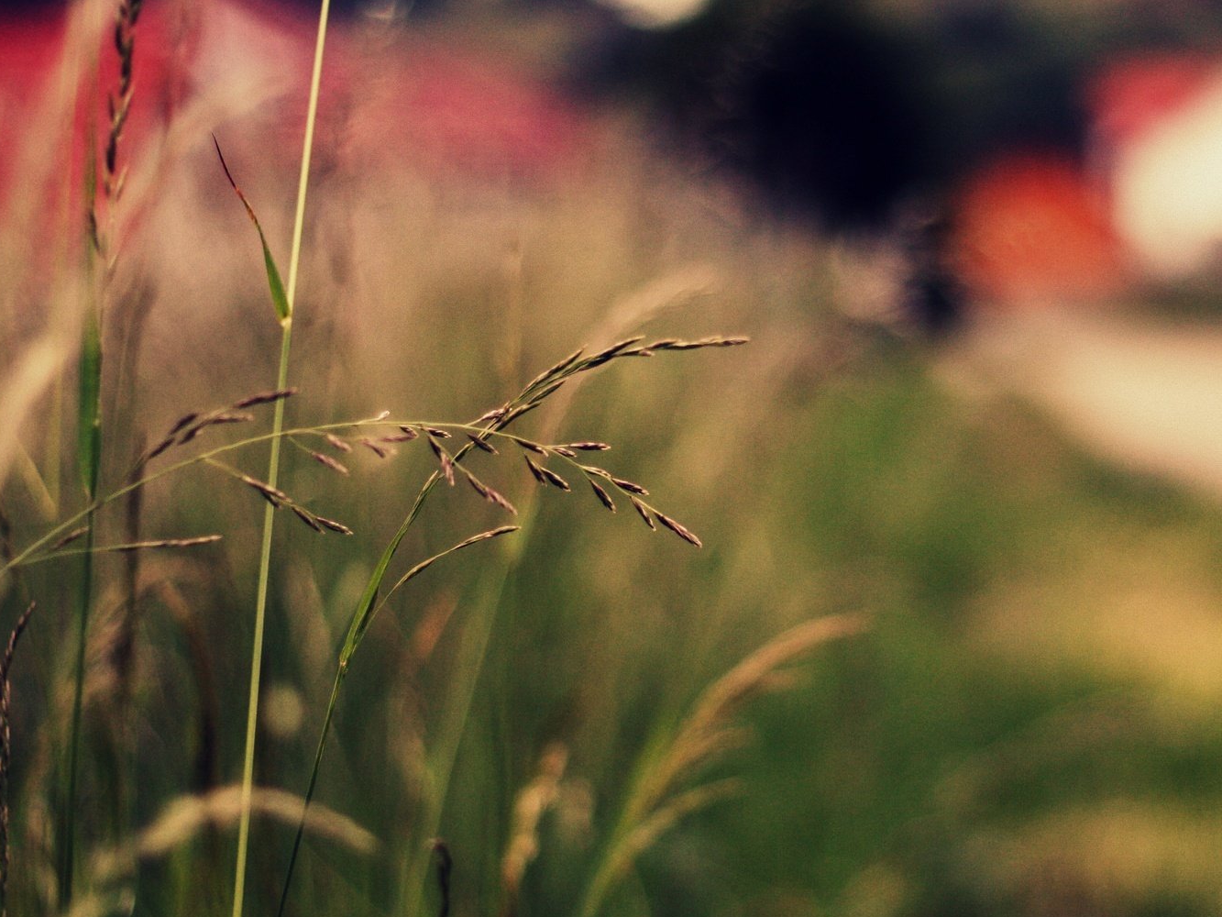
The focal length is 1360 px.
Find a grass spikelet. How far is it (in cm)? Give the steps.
Location: (532, 817)
Edges: (505, 892), (558, 745)
Span in pixels = sqrt((558 - 505)^2 + (892 - 745)^2) = 156 px
True span ≈ 6.0 cm
Depth = focal length * true span / span in pixels = 1360 * 6.0 / 156 = 52.3 cm
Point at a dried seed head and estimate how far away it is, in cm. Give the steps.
Location: (166, 544)
Edges: (104, 547), (222, 538)
Span in pixels = sqrt((222 - 104)^2 + (547 - 538)^2) = 118 px
True span ≈ 3.0 cm
Depth = focal length * true span / span in pixels = 1360 * 3.0 / 118 = 34.6 cm
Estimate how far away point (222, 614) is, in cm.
67.2
